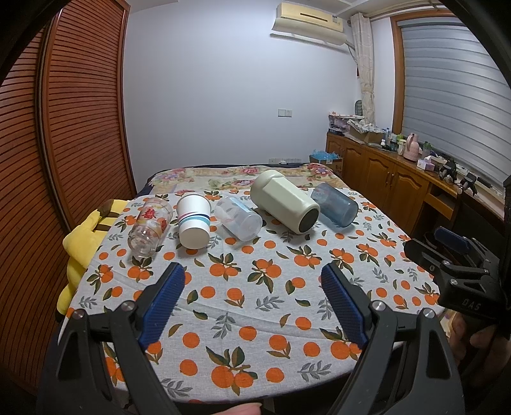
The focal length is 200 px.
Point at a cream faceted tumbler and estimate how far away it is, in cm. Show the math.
Position in the image: (272, 192)
Edges: (255, 180), (315, 222)
Span in pixels = sqrt((315 - 255)^2 + (222 - 180)^2) = 73 px
Actual span ≈ 15.0 cm
Distance = focal length * actual span / span in pixels = 200 * 15.0 / 73 = 41.1 cm
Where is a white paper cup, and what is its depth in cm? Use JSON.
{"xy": [194, 208], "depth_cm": 33.4}
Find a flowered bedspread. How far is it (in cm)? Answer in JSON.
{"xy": [190, 179], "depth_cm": 128.5}
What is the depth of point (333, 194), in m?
0.406
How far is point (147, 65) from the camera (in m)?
1.503
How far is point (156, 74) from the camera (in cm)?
159.4
